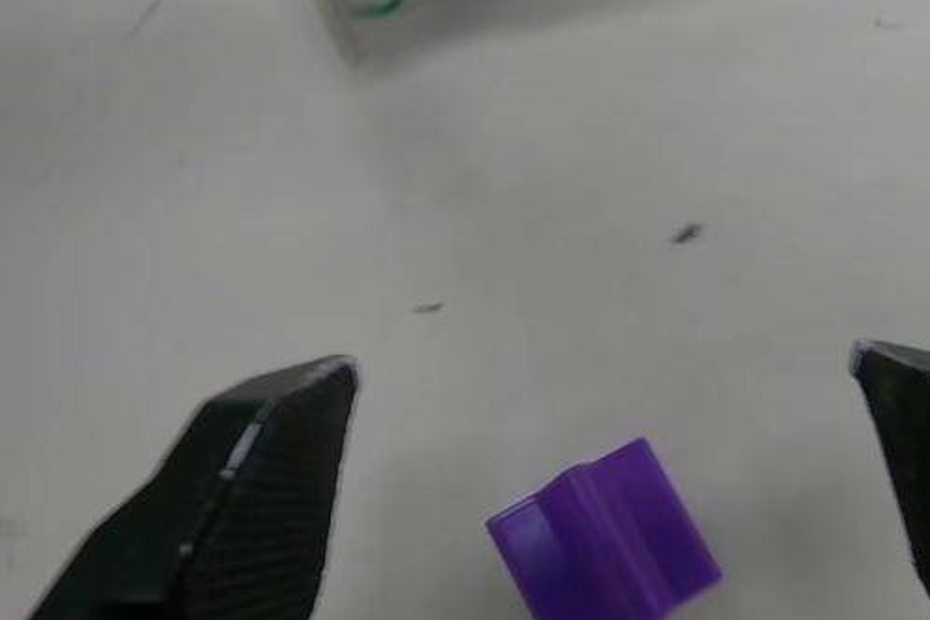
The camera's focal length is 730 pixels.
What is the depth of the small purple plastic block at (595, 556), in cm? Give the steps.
Actual span ≈ 2.8 cm
Edge pixels: (523, 594), (686, 510)
Span in pixels = √((686 − 523)² + (594 − 510)²) = 183 px
Distance from the camera = focal length × actual span ÷ span in pixels = 730 × 2.8 ÷ 183 = 11.2 cm
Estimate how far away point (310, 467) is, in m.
0.084
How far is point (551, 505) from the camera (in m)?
0.115
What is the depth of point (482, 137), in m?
0.178
